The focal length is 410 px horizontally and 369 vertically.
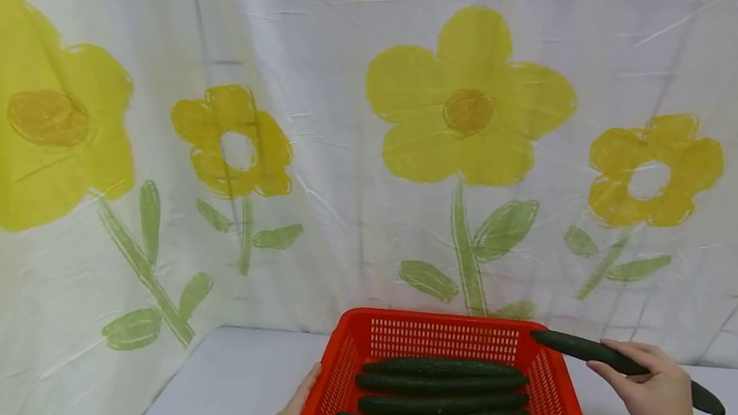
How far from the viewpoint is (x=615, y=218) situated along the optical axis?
0.585 metres

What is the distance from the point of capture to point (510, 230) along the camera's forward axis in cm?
61.9

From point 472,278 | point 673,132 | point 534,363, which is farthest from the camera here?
point 472,278

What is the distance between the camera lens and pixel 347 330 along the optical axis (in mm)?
649

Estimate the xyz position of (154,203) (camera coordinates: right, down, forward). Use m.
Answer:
(-0.319, -0.005, 0.635)

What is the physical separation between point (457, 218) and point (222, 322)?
0.496 meters

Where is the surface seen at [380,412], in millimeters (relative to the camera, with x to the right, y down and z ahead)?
(16, 330, 565)

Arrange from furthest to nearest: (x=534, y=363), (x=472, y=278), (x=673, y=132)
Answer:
(x=472, y=278) → (x=534, y=363) → (x=673, y=132)

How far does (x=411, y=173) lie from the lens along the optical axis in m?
0.596

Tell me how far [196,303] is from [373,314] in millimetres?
317

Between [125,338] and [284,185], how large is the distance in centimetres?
31.0

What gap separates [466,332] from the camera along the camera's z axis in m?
0.657

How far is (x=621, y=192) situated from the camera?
0.566 meters

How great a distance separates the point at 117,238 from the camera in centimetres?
53.0

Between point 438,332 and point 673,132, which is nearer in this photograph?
point 673,132

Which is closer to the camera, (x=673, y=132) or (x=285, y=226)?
(x=673, y=132)

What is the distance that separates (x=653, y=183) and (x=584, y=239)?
124mm

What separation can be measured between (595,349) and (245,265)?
554 mm

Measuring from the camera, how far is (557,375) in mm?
535

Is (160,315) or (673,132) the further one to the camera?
(160,315)

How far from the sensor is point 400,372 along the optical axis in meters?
0.630

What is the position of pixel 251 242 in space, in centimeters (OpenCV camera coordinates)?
(-19.4, 6.5, 68.7)

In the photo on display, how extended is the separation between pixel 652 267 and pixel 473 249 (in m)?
0.276
